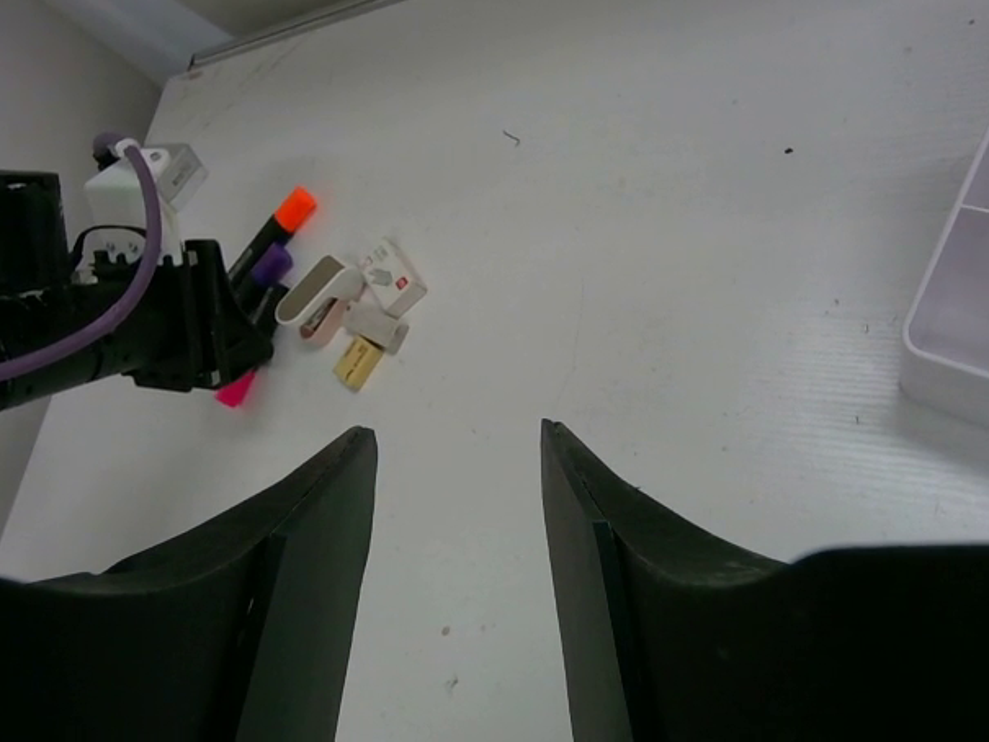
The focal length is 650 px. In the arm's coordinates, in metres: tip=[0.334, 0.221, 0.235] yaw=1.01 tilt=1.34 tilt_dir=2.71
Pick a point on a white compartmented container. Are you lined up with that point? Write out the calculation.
White compartmented container: at (952, 332)
Spot straight below the gripper: (689, 548)
Error right in the picture ≈ 0.129 m
Error up in the picture ≈ 0.078 m
Picture right, in the arm's axes = (cos(yaw), sin(yaw)) = (cos(1.01), sin(1.01)) = (0.532, 0.847)
Picture up, in the arm's axes = (-sin(yaw), cos(yaw)) = (-0.847, 0.532)
Move = error right * picture right + error up * picture up = 0.129 * (0.532, 0.847) + 0.078 * (-0.847, 0.532) = (0.003, 0.151) m
Target = tip + move = (0.334, 0.221) + (0.003, 0.151) = (0.337, 0.372) m
Distance to move = sqrt(0.003^2 + 0.151^2) = 0.151 m
Lined up (within 0.02 m)? 0.151 >= 0.02, so no
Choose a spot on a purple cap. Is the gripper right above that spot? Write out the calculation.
Purple cap: at (272, 267)
Spot straight below the gripper: (689, 548)
Error right in the picture ≈ -0.287 m
Error up in the picture ≈ 0.238 m
Picture right, in the arm's axes = (cos(yaw), sin(yaw)) = (cos(1.01), sin(1.01)) = (0.532, 0.847)
Picture up, in the arm's axes = (-sin(yaw), cos(yaw)) = (-0.847, 0.532)
Move = error right * picture right + error up * picture up = -0.287 * (0.532, 0.847) + 0.238 * (-0.847, 0.532) = (-0.354, -0.116) m
Target = tip + move = (0.334, 0.221) + (-0.354, -0.116) = (-0.020, 0.105) m
Distance to move = sqrt((-0.354)^2 + (-0.116)^2) = 0.373 m
Lined up (within 0.02 m)? 0.373 >= 0.02, so no
